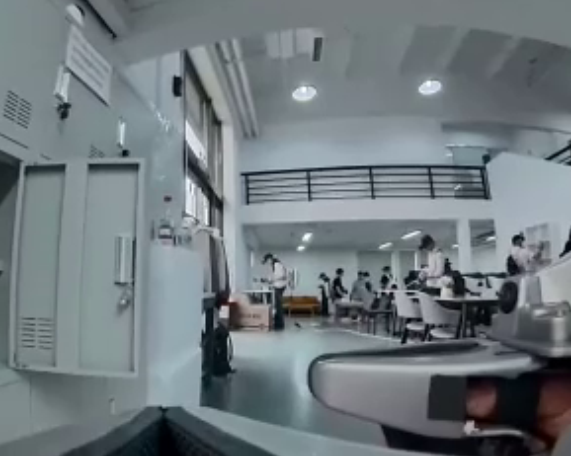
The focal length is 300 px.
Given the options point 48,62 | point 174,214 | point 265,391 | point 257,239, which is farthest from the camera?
point 257,239

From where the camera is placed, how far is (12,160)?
408 millimetres

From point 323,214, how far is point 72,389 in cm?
614.4

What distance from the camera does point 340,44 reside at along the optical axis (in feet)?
17.318

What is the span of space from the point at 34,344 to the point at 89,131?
57.5 cm

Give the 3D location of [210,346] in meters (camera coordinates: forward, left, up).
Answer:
(2.343, 0.578, -0.997)

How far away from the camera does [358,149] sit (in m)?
6.938

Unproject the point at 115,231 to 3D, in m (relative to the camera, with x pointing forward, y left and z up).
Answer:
(0.481, 0.302, -0.002)

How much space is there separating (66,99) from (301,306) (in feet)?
19.694

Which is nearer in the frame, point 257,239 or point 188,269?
point 188,269

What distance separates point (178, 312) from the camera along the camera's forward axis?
1.166 m

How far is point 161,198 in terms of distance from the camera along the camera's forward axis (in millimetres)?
1176

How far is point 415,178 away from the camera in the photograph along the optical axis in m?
6.824

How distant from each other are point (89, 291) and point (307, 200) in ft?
20.255

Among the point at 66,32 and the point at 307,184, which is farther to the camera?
the point at 307,184

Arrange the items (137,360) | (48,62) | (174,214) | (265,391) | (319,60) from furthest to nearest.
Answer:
(319,60), (265,391), (174,214), (48,62), (137,360)

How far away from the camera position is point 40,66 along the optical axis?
47.6 centimetres

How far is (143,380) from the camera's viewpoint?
0.892m

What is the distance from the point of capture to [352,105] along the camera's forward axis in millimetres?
6899

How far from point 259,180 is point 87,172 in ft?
20.095

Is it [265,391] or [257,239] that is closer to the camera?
[265,391]

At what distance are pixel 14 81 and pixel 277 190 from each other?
616.4 centimetres

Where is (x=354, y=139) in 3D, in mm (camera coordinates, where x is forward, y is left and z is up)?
(6993, -1574, 1942)
